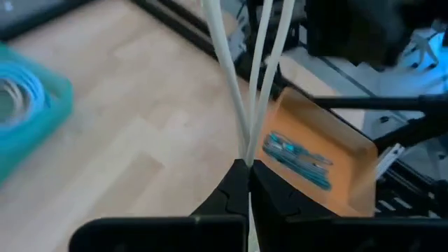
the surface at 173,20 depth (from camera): 554 millimetres.
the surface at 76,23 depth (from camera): 469 millimetres.
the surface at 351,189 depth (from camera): 503 millimetres.
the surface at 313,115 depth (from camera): 534 millimetres.
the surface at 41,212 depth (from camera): 312 millimetres.
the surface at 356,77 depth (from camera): 2355 millimetres.
